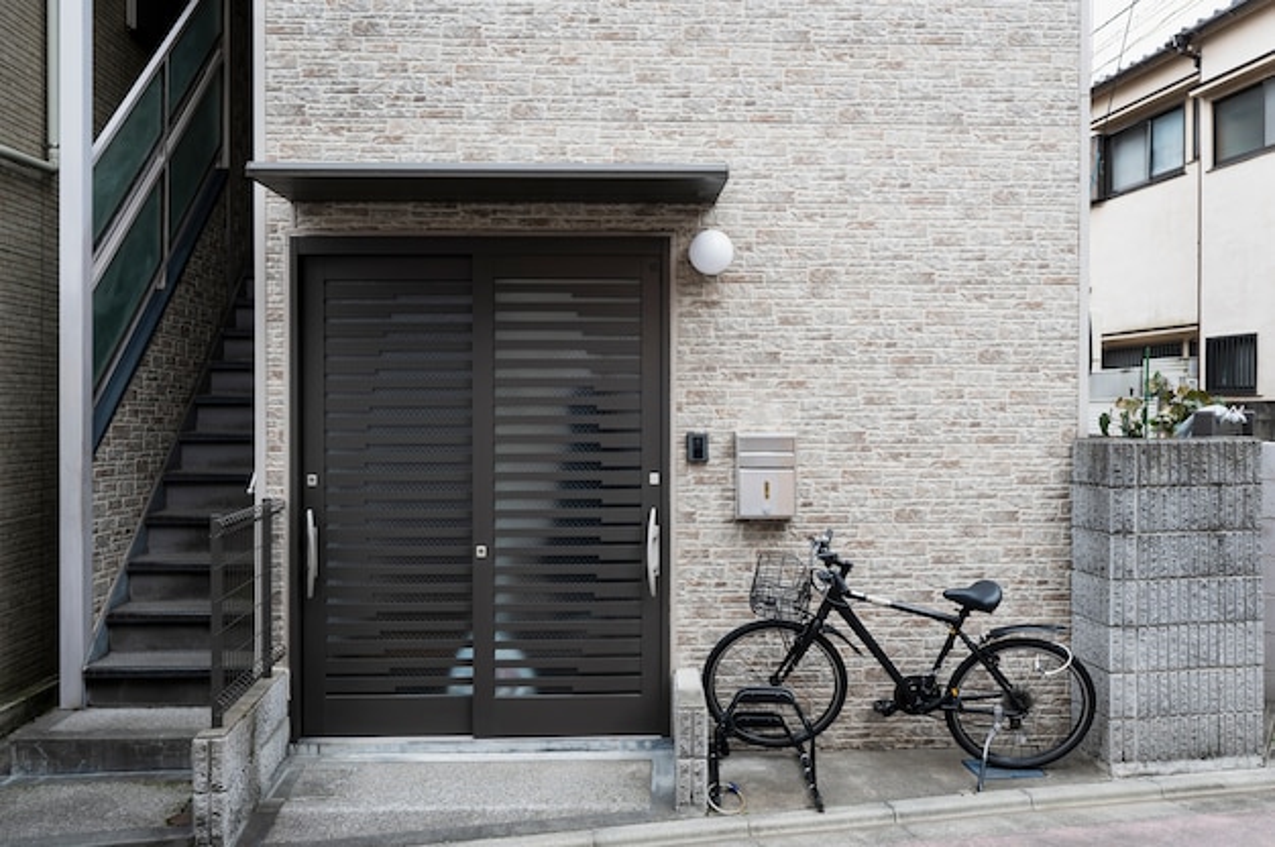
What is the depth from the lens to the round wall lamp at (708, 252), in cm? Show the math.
Edges: (711, 228), (711, 277)
True size across the line of sight ≈ 29.5 cm
Size in pixels = 277 - 228 = 49 px
Focal length ≈ 930 px
Distance from the camera = focal length * true size / size in pixels = 930 * 29.5 / 49 = 559.9 cm
